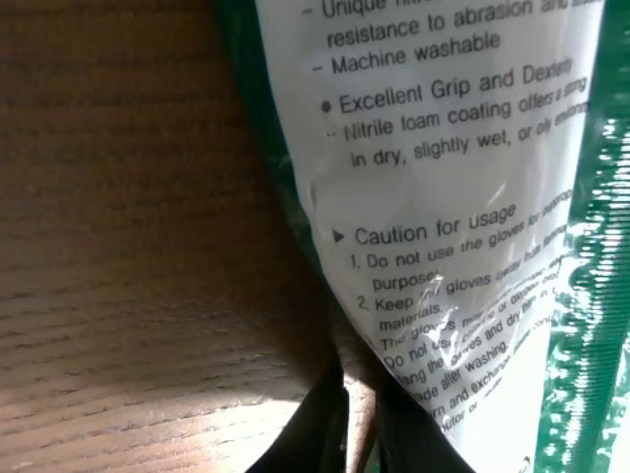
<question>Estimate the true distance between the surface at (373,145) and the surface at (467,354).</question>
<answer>4.5cm</answer>
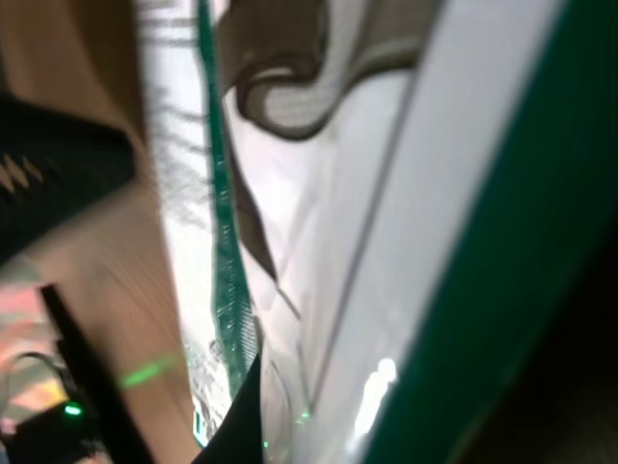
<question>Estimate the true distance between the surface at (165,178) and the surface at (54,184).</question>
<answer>3.7cm</answer>
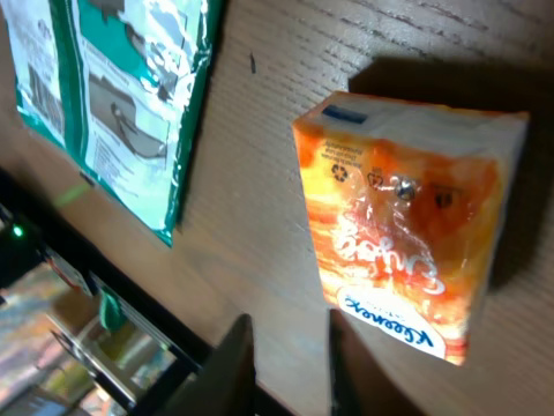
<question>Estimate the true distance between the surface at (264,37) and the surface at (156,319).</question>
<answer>34.9cm</answer>
